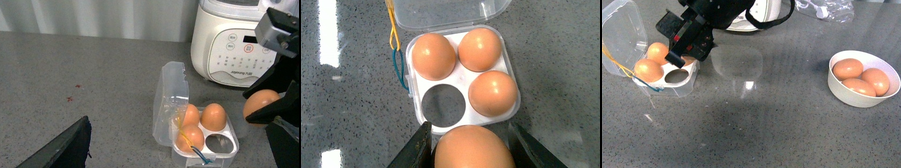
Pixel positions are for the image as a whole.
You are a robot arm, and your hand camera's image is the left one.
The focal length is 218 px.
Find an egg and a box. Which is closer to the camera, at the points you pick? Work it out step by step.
Egg: pixel (261, 103), depth ~ 25.8 cm
Box: pixel (228, 147), depth ~ 32.1 cm
Comparison: 25.8 < 32.1
Closer: egg
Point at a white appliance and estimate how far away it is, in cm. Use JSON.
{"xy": [236, 48], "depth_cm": 43.8}
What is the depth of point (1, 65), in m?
0.55
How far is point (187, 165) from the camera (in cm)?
31.9
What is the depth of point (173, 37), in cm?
70.0
